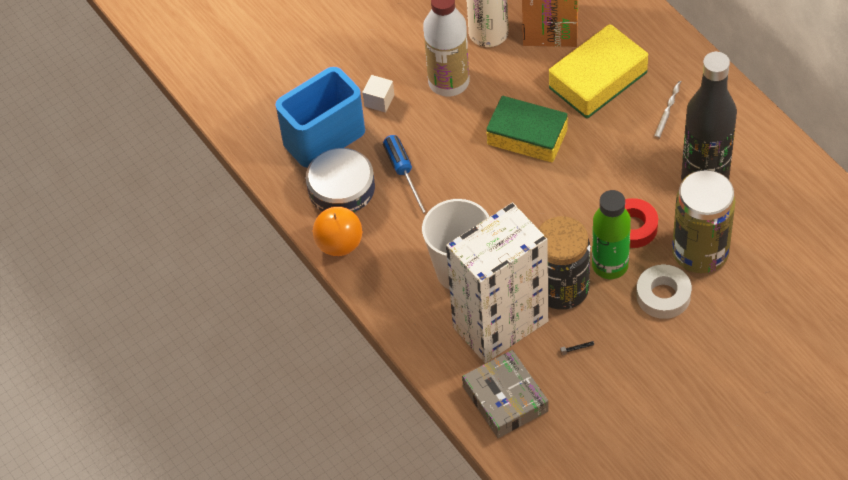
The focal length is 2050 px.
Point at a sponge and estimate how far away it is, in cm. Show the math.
Pixel: (527, 128)
Endpoints: (491, 118), (563, 138)
Apparent size = sqrt((563 - 491)**2 + (138 - 118)**2) = 75 px
Real size ~ 9.5 cm
Distance = focal length * real size / apparent size = 2050 * 9.5 / 75 = 259.7 cm
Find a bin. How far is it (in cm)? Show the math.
Pixel: (320, 115)
Endpoints: (282, 140), (359, 93)
Apparent size = sqrt((359 - 282)**2 + (140 - 93)**2) = 90 px
Real size ~ 11.7 cm
Distance = focal length * real size / apparent size = 2050 * 11.7 / 90 = 266.5 cm
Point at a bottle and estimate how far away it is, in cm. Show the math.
Pixel: (446, 49)
Endpoints: (425, 49), (467, 46)
Apparent size = sqrt((467 - 425)**2 + (49 - 46)**2) = 42 px
Real size ~ 5.3 cm
Distance = focal length * real size / apparent size = 2050 * 5.3 / 42 = 258.7 cm
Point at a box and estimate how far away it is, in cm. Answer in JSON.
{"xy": [498, 282], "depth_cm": 231.6}
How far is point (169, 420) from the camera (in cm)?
327.1
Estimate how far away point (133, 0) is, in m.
2.788
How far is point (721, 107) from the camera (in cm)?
242.2
